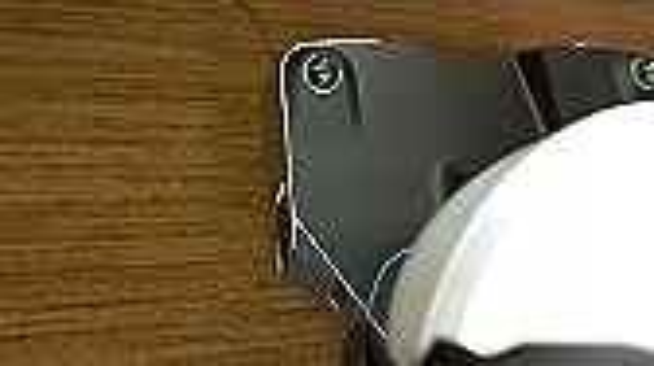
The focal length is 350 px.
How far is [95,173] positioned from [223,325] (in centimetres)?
37.6

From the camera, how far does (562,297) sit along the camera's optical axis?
0.458 ft

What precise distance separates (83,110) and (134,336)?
0.433m

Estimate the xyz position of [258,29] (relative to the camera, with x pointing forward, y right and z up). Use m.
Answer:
(0.753, -0.145, 0.329)

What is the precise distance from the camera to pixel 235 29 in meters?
0.744

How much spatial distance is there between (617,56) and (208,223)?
2.525 feet

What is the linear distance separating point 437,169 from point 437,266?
36.6cm

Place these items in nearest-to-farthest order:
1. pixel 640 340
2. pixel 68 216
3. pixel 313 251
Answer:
pixel 640 340 < pixel 313 251 < pixel 68 216

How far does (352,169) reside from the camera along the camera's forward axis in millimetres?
455

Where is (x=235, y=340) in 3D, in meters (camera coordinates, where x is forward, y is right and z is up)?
(0.681, -0.176, -0.304)

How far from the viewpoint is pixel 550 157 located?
0.134 metres

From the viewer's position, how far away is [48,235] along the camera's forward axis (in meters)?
0.635

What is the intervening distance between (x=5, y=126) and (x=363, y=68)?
1.704 feet

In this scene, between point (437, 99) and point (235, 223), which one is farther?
point (235, 223)

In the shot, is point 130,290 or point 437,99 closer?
point 437,99

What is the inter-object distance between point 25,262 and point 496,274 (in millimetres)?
781

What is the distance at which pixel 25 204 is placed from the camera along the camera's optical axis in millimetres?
635

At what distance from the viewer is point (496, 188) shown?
133mm

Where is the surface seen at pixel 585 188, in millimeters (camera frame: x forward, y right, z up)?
(137, 100, -2)

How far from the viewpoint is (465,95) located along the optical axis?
1.765 feet

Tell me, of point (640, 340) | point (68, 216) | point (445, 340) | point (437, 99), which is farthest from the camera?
point (68, 216)

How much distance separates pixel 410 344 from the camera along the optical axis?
12.8 cm

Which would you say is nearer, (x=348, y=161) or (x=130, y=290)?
(x=348, y=161)
